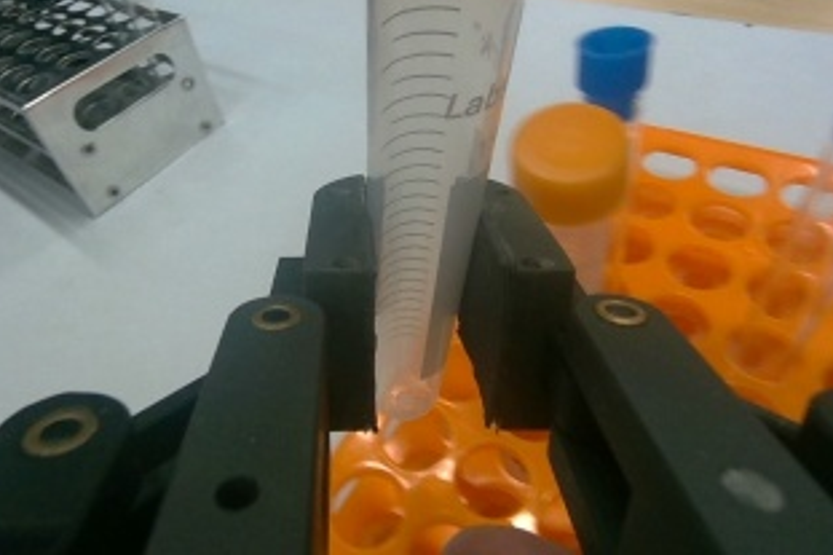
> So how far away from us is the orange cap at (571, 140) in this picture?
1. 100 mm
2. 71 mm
1.
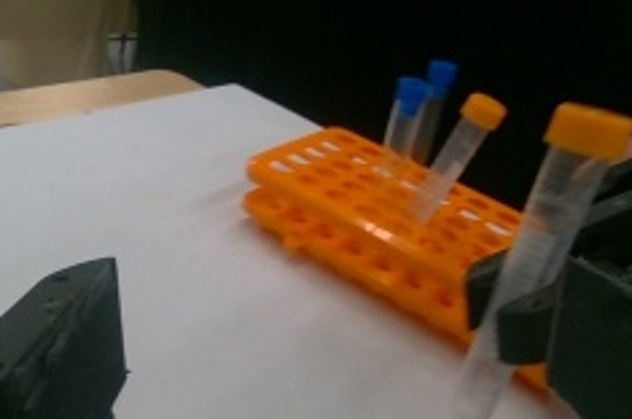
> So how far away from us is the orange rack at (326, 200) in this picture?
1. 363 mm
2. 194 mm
1.
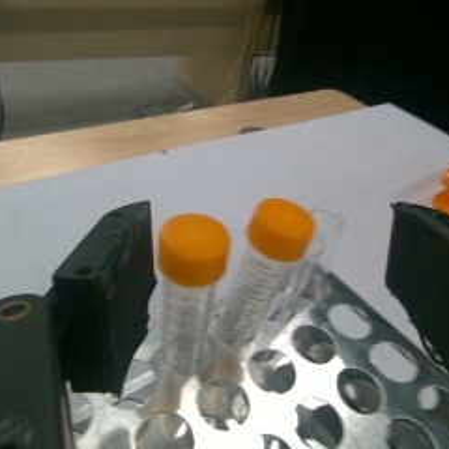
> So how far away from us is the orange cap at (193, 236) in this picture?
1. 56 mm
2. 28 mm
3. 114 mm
3.
